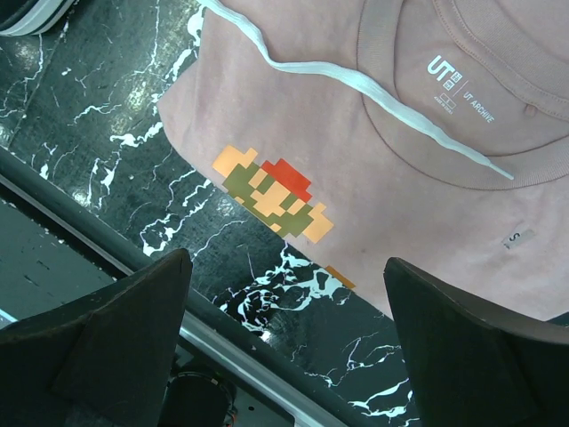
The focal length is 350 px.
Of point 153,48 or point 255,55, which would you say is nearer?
point 255,55

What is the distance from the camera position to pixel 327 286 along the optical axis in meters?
0.29

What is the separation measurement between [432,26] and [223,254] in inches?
8.74

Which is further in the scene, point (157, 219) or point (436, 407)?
point (157, 219)

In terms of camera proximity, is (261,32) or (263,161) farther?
(263,161)

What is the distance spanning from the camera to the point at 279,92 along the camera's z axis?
0.22 metres

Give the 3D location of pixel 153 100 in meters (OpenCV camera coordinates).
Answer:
(-0.098, -0.085, 0.252)

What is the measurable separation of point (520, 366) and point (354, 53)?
0.19 m

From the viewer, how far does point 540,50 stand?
20.1 centimetres

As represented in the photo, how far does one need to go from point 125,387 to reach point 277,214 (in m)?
0.17

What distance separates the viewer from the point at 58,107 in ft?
0.86

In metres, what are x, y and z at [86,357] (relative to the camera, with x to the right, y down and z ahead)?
(-0.044, 0.030, 0.075)

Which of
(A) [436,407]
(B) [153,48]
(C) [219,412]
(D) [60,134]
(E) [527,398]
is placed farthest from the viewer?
(C) [219,412]

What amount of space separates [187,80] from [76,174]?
0.434 feet

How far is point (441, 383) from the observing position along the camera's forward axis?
0.10m

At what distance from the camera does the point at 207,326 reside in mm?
341

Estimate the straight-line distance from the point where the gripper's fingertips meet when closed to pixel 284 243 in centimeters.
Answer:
13.5

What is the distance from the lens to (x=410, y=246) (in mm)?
254

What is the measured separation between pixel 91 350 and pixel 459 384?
0.09 metres

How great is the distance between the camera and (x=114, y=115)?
260mm

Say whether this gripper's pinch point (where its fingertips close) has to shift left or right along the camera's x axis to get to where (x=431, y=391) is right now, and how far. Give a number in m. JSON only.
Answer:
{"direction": "right", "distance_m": 0.044}

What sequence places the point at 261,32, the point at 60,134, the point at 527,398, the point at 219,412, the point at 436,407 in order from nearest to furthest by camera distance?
the point at 527,398, the point at 436,407, the point at 261,32, the point at 60,134, the point at 219,412

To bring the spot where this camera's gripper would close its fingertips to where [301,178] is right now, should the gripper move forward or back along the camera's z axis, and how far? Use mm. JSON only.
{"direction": "forward", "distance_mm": 93}

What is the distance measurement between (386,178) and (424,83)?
0.211 ft

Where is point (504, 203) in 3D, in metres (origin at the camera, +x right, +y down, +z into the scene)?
(0.146, -0.009, 0.233)

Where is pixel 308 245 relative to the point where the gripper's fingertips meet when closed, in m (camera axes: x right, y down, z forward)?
(0.018, 0.002, 0.116)

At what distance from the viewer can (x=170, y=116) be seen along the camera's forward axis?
24.2 centimetres
